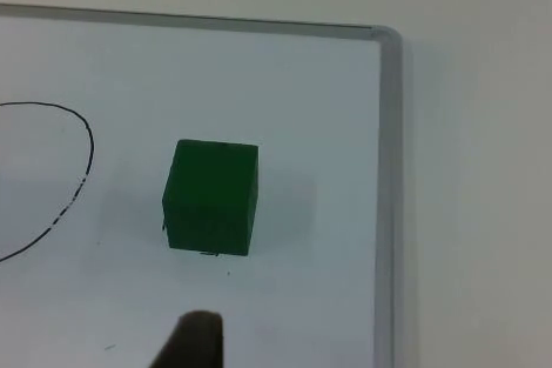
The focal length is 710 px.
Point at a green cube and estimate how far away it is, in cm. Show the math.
Position in the image: (211, 185)
Opposite edges: (205, 252), (215, 142)
Size in pixels = √((215 − 205)² + (252 − 142)²) = 110 px
True size ≈ 6.6 cm
Distance = focal length × true size / size in pixels = 710 × 6.6 / 110 = 42.6 cm
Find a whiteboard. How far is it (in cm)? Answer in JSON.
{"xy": [34, 340], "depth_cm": 39.6}
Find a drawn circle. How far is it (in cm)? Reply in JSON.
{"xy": [45, 105], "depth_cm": 52.3}
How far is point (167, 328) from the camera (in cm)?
39.8
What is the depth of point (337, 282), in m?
0.414
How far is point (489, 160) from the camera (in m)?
0.475
